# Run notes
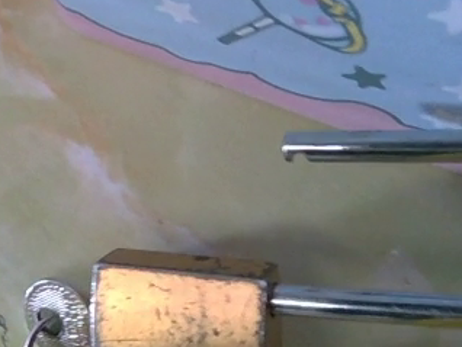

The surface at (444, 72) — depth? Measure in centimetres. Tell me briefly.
Approximately 7 centimetres.
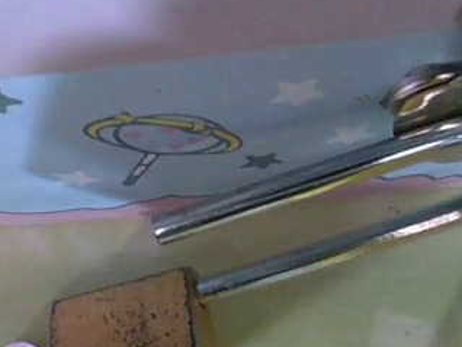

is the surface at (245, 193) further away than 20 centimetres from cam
no
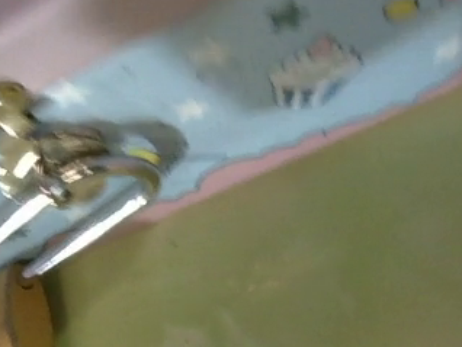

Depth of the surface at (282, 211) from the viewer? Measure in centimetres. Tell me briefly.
It's 13 centimetres away.
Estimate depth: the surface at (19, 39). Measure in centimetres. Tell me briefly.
Roughly 8 centimetres.
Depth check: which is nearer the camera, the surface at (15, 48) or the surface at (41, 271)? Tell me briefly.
The closer one is the surface at (15, 48).
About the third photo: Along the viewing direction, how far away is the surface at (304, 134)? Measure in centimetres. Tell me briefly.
I'd say 13 centimetres.
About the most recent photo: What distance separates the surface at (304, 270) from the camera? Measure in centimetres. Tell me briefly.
I'd say 12 centimetres.
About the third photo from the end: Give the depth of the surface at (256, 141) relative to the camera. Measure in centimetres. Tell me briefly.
11 centimetres from the camera.
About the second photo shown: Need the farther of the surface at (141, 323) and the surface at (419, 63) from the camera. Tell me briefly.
It would be the surface at (141, 323).
